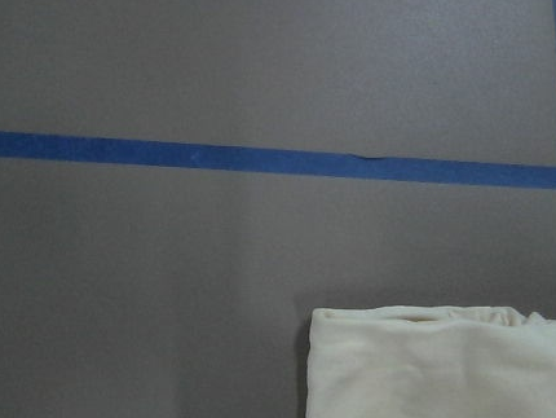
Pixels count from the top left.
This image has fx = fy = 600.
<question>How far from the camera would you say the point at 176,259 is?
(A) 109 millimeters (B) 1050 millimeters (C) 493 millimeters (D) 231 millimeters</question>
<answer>D</answer>
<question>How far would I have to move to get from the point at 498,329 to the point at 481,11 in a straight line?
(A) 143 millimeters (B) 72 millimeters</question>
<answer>A</answer>
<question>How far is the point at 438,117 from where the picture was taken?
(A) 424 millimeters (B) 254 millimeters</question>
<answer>B</answer>
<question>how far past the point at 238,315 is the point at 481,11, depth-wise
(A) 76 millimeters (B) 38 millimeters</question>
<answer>B</answer>
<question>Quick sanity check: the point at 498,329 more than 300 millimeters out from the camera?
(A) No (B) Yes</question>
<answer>A</answer>
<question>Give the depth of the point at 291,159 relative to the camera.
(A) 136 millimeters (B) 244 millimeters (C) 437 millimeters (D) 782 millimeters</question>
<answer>B</answer>
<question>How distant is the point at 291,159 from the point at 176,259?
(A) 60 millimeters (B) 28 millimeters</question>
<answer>A</answer>
